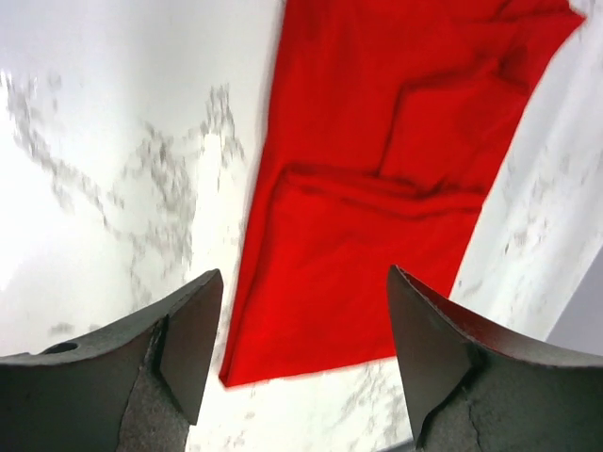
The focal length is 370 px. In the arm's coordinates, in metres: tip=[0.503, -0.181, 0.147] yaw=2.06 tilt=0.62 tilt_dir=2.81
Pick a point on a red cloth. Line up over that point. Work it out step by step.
Red cloth: at (399, 101)
Going straight down, the gripper lands at: (217, 180)
Offset right in the image: about 0.142 m
Offset up in the image: about 0.042 m
Image right, in the arm's axes = (cos(yaw), sin(yaw)) = (cos(2.06), sin(2.06)) = (-0.470, 0.883)
Image up, in the arm's axes = (-sin(yaw), cos(yaw)) = (-0.883, -0.470)
Move = offset right * image right + offset up * image up = 0.142 * (-0.470, 0.883) + 0.042 * (-0.883, -0.470) = (-0.104, 0.106) m
New position = tip + move = (0.503, -0.181) + (-0.104, 0.106) = (0.399, -0.075) m
Length of the move = sqrt((-0.104)^2 + 0.106^2) = 0.148 m
Lined up before the move (within 0.02 m)? 0.148 >= 0.02, so no
